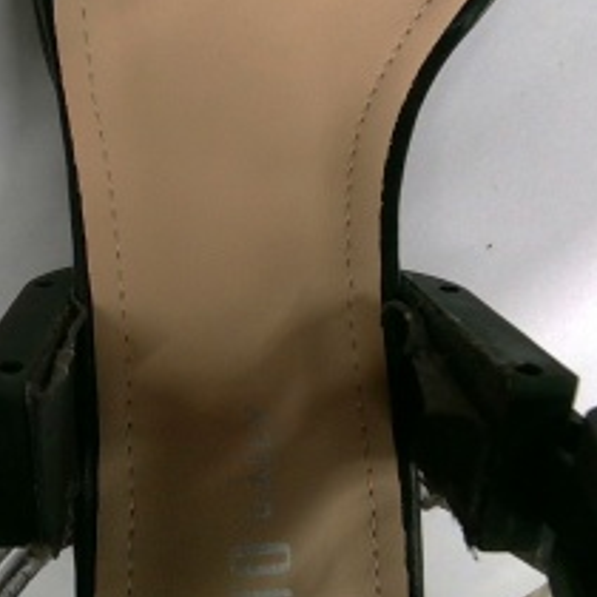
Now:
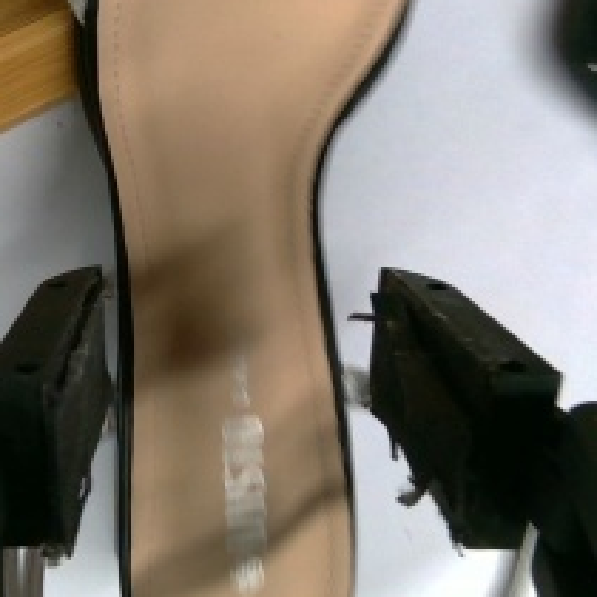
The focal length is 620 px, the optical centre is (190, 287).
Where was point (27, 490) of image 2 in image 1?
on the gripper
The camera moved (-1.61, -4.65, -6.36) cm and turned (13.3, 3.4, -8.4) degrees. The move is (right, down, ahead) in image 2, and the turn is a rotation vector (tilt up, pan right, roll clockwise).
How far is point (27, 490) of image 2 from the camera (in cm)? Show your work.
Match in image 1: it moves with the camera, so can't triangulate
Depth by eye ≈ 7.4 cm
